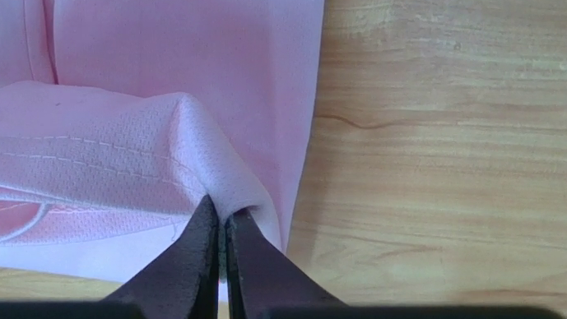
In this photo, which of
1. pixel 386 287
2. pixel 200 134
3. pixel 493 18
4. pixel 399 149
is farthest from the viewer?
pixel 386 287

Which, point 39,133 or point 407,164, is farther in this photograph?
point 407,164

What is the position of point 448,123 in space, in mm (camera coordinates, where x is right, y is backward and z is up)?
(66, -224, 15)

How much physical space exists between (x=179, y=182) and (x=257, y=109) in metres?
0.092

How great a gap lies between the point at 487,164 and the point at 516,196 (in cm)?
2.0

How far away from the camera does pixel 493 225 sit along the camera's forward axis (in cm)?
24.5

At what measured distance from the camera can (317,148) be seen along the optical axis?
0.770 ft

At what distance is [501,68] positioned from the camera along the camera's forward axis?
0.211 metres

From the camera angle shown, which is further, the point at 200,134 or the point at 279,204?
the point at 279,204

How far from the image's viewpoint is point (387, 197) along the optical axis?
243mm

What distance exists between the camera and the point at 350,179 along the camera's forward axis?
0.790ft

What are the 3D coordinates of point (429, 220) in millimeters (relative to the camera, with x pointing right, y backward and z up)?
(65, -247, -27)

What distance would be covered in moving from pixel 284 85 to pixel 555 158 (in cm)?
11.3

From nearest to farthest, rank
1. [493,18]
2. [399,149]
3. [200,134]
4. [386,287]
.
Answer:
[200,134] < [493,18] < [399,149] < [386,287]

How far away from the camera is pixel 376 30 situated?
20.8 cm

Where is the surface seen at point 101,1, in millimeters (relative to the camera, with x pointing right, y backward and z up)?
(-74, -206, 64)

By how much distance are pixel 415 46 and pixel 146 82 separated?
0.110 metres

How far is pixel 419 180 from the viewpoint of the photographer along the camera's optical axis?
0.238 meters

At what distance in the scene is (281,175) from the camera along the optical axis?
235 millimetres

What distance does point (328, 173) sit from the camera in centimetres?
24.1

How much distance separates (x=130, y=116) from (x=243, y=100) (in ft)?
0.294
